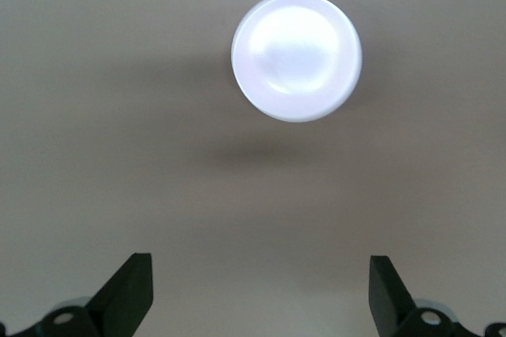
Q: what's the in-plane offset to the pink bowl at (297,57) from the tool tip's line
[A] right 0.9 inches, down 4.3 inches
[B] left 0.9 inches, down 4.3 inches
[C] right 0.9 inches, up 4.3 inches
[D] left 0.9 inches, up 4.3 inches
A: C
Q: How far in front of the tool tip does the pink bowl at (297,57) sit along the gripper's pointing direction, ignoring sideways offset?
[A] 9.0 inches
[B] 13.4 inches
A: A
